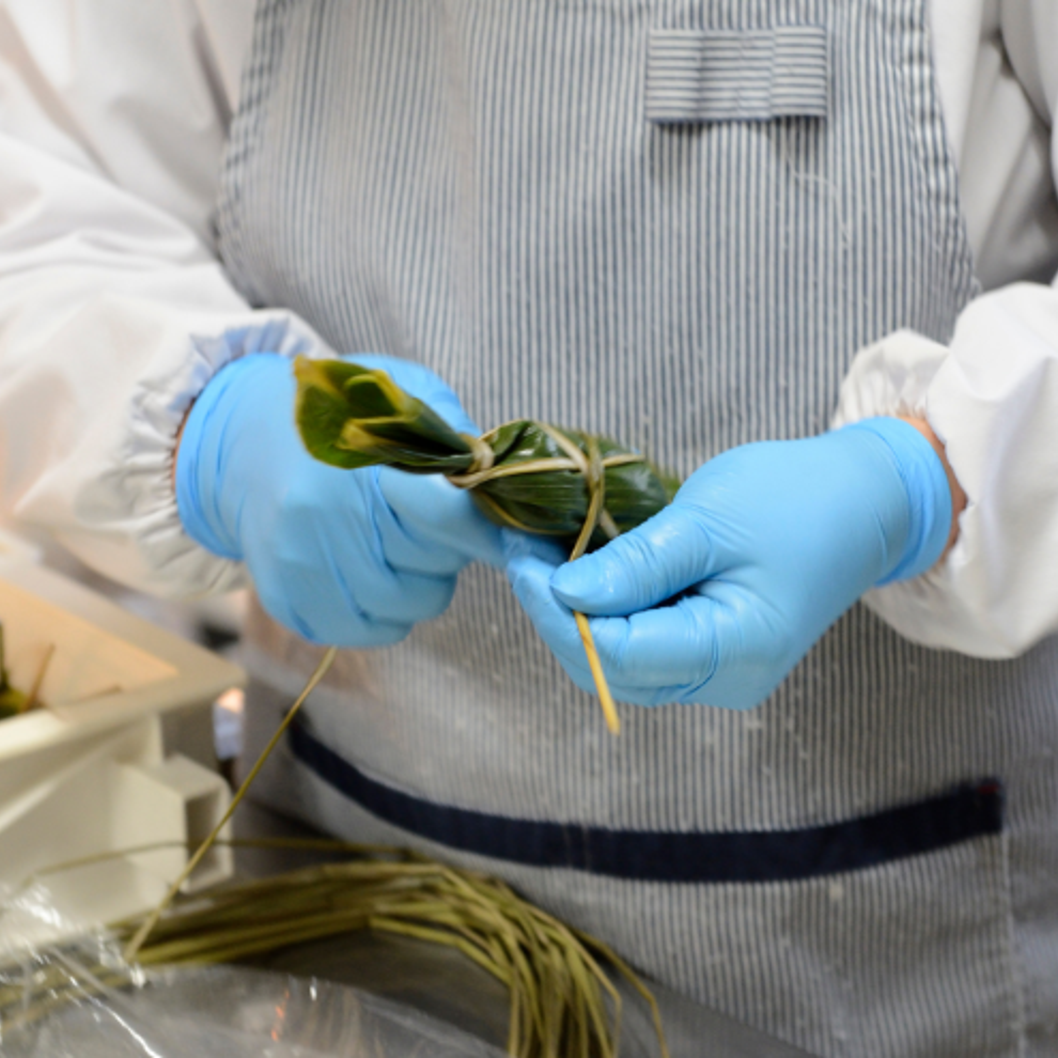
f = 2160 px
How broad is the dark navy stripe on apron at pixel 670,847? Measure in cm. That'd be about 1.8 centimeters.
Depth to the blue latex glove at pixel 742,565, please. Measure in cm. Depth: 75.1 centimeters.
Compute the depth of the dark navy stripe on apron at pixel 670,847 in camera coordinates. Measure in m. I'd say 0.859 meters.
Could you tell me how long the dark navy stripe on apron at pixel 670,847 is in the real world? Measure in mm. Approximately 280 millimeters.
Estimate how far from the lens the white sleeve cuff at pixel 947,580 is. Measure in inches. About 31.2 inches from the camera.
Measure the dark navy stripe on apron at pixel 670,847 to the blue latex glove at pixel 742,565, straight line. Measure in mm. About 158 millimeters apart.
